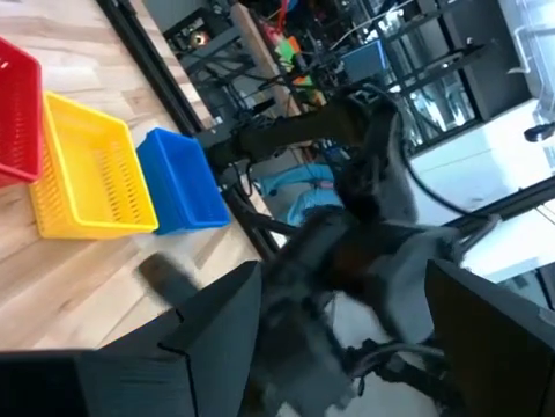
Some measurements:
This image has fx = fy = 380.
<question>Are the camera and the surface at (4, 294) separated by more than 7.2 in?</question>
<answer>yep</answer>
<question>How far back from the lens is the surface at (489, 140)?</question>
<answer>about 4.233 m</answer>
